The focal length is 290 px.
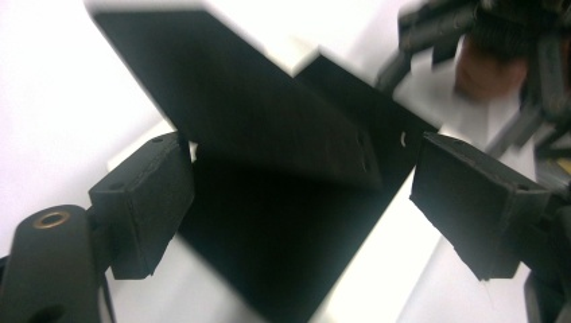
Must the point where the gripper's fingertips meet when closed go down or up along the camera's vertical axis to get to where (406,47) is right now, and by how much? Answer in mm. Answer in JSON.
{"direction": "up", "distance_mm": 80}

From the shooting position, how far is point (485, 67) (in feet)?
0.739

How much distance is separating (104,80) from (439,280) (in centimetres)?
24.4

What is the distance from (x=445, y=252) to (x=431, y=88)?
166 millimetres

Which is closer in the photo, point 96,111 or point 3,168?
point 3,168

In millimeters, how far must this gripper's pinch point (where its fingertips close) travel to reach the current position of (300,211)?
68

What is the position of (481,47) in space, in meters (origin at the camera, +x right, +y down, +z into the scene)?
(0.146, -0.085, 0.217)

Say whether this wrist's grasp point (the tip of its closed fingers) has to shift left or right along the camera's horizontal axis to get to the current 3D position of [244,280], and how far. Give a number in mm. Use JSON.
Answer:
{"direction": "left", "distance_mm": 24}

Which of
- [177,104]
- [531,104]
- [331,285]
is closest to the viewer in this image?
[177,104]

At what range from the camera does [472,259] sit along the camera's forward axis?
6.4cm

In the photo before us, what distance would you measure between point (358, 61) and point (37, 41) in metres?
0.257

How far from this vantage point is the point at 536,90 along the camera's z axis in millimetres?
168

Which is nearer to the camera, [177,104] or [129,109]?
[177,104]

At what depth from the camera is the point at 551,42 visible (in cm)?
17.3

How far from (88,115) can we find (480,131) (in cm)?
29.8

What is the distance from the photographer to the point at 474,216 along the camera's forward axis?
6.3 centimetres

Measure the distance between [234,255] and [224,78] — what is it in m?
0.088

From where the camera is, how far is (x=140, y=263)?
6.8 cm

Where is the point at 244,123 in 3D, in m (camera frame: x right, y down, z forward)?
(-0.014, -0.013, 0.101)

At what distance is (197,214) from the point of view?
0.153 meters

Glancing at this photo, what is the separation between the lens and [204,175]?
167mm

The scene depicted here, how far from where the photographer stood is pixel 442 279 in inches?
6.39

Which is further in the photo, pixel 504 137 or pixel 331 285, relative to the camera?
pixel 504 137

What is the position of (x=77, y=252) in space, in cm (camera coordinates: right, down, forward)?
(-3.9, 1.7, 5.4)

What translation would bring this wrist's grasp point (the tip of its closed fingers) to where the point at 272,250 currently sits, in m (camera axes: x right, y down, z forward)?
(-0.011, 0.051, 0.043)

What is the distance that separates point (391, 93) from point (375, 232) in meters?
0.115

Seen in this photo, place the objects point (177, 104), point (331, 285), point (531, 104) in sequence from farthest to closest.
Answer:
point (531, 104) > point (331, 285) > point (177, 104)
